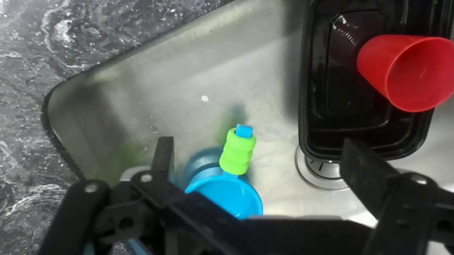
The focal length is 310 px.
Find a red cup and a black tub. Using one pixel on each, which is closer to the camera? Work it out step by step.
Red cup: at (409, 71), depth ≈ 35.5 cm
Black tub: at (350, 98), depth ≈ 41.0 cm
Compare the depths: 35.5 < 41.0
Closer to the camera: red cup
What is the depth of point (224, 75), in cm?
40.8
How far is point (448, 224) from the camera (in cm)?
11.3
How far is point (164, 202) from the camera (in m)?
0.094
